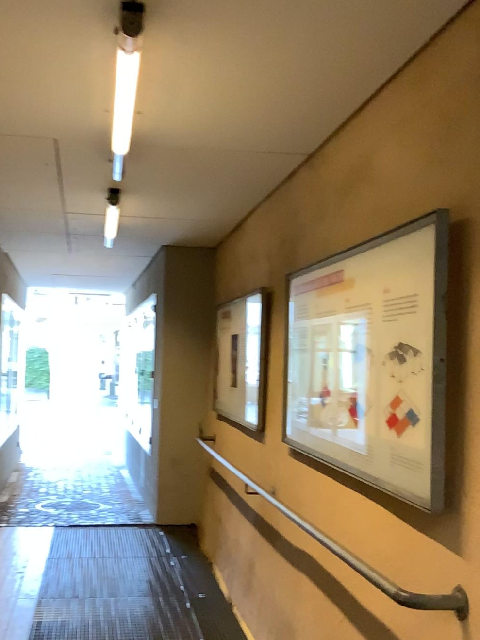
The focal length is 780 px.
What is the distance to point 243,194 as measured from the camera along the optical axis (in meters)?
4.94

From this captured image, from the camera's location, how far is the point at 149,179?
451cm

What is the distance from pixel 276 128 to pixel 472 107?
1384 millimetres

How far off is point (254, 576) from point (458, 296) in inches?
109

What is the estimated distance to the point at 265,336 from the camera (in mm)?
4692

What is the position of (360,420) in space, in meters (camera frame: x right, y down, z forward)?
(0.45, 0.37, 2.93)

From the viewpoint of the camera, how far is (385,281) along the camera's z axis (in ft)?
8.97

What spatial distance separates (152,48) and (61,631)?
10.3ft

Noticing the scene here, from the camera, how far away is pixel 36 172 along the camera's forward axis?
167 inches

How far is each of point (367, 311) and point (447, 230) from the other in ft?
1.99

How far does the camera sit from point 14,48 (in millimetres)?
2638

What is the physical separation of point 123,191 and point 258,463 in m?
1.86

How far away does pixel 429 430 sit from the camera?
2.32 metres

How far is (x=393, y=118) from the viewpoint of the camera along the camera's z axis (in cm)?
291

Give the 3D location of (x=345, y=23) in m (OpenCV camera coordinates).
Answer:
(0.32, -0.91, 2.42)

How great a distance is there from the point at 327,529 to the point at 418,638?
0.92 m

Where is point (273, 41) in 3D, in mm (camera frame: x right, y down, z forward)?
(106, -900, 2541)

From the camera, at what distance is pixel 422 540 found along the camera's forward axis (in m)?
2.42
